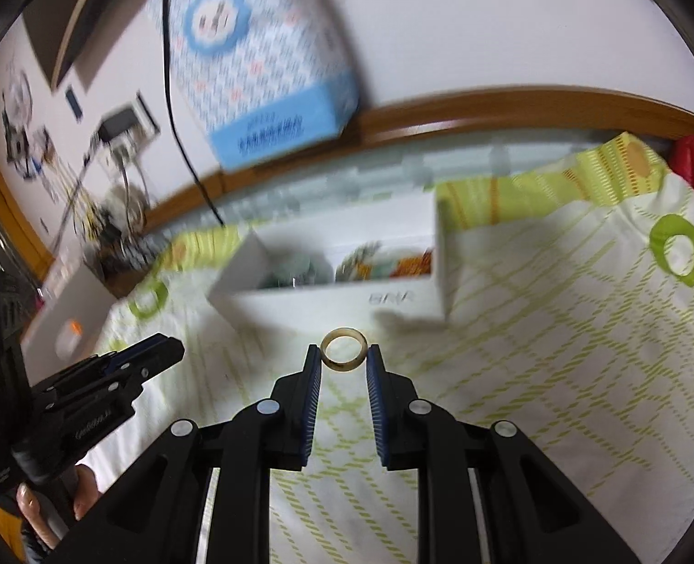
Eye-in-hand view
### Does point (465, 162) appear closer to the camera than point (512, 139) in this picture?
no

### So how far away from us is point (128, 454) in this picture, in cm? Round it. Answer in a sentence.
Measured from the camera, point (128, 454) is 17 cm away.

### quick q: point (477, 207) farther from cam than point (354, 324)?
yes

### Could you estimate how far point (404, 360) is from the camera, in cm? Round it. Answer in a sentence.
The distance between the lens and point (404, 360) is 16 cm.

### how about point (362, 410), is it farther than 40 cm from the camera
no

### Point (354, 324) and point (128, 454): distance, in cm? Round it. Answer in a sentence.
The actual distance between point (354, 324) and point (128, 454) is close to 26 cm.

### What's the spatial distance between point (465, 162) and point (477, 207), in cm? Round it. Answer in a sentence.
The direct distance between point (465, 162) and point (477, 207) works out to 7 cm.

